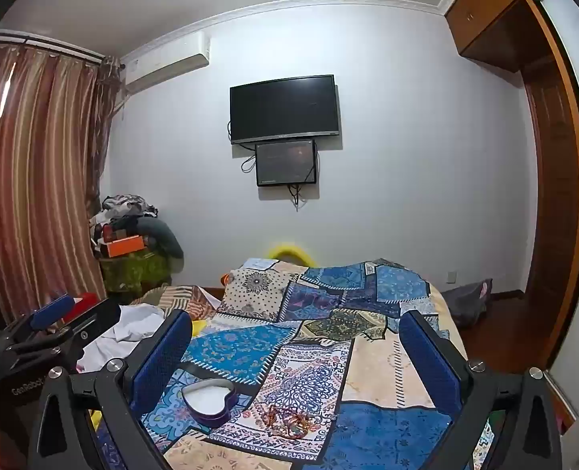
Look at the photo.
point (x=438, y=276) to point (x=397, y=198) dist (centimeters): 68.5
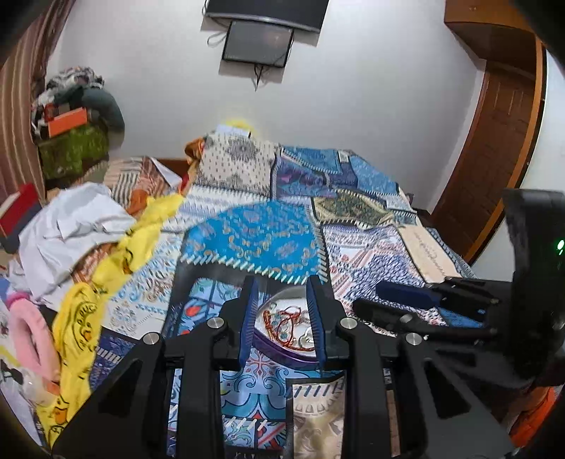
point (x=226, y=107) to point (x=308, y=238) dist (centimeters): 128.0
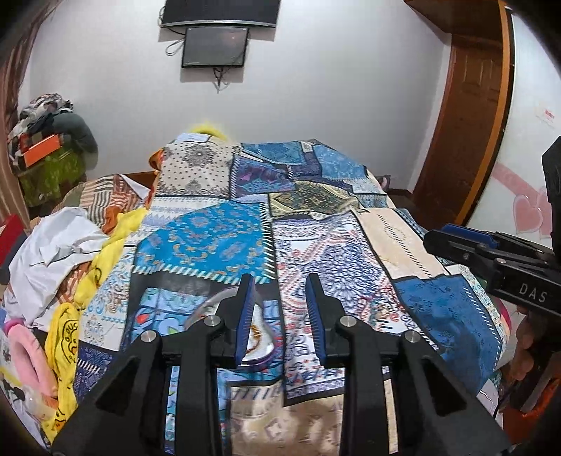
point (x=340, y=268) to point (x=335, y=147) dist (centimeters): 158.2
